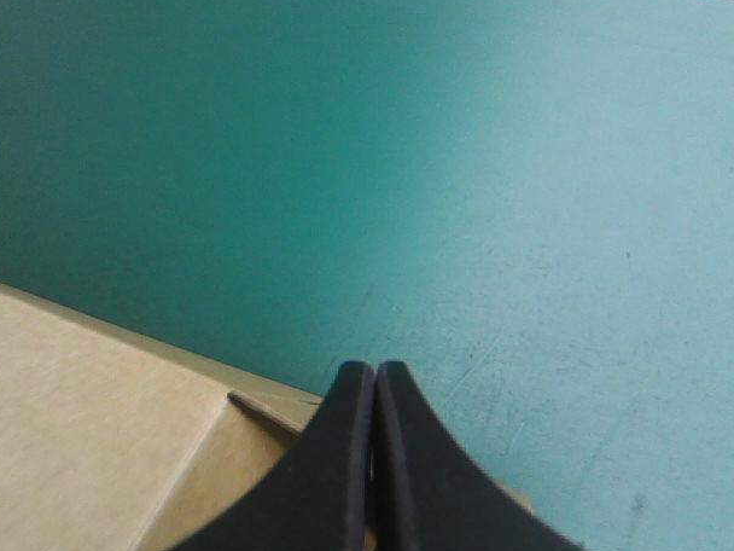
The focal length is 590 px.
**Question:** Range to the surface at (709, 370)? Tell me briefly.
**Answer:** The surface at (709, 370) appears at a camera distance of 13.8 in.

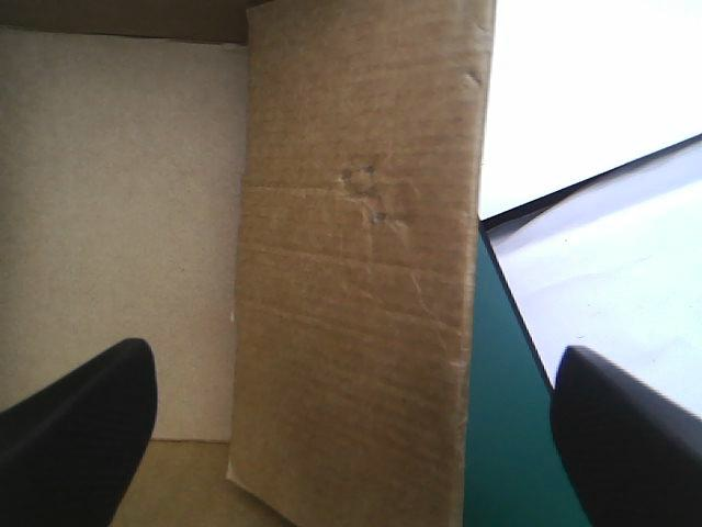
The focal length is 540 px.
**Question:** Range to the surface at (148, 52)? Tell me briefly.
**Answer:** The surface at (148, 52) appears at a camera distance of 9.6 in.

